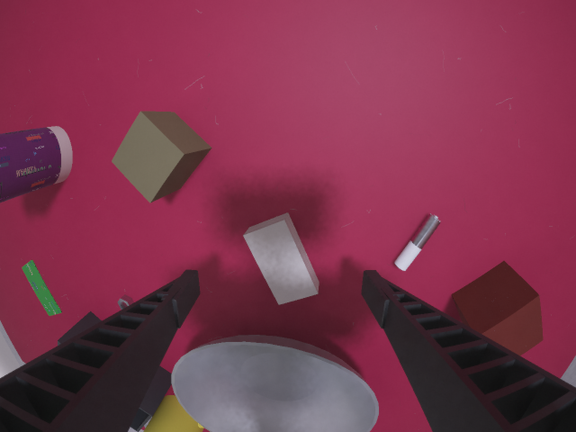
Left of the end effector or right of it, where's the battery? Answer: right
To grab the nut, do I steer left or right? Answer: left
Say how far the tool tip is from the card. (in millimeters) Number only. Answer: 386
